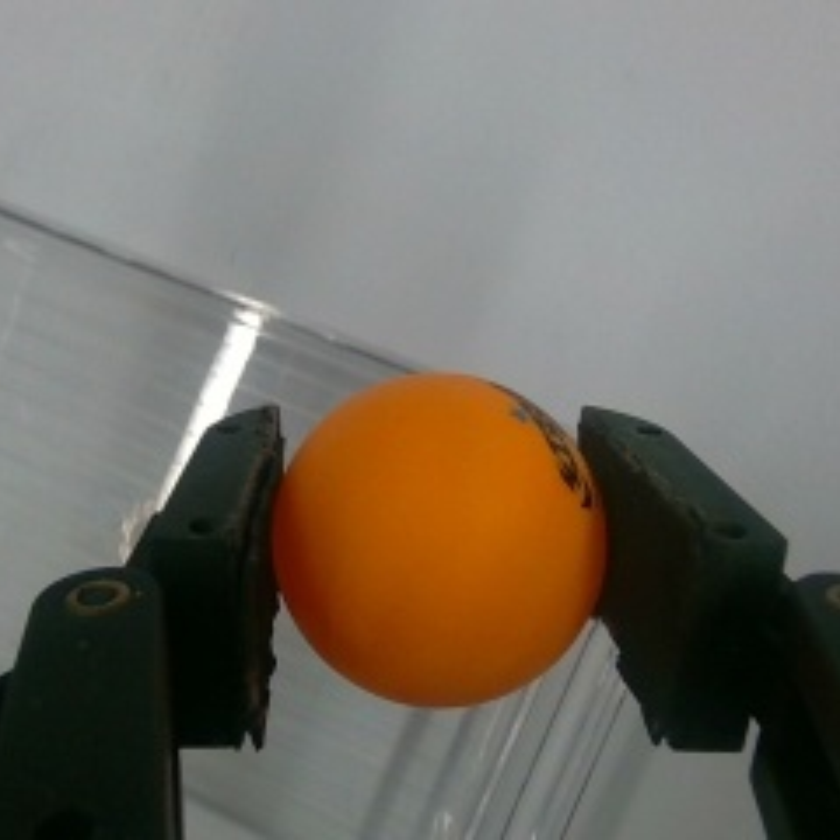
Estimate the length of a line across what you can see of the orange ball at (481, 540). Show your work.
Real size: about 3.3 cm
Edges: (274, 540), (603, 540)
Apparent size = 603 - 274 = 329 px
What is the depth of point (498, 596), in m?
0.069
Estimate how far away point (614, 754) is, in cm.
22.6
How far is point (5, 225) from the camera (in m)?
0.263
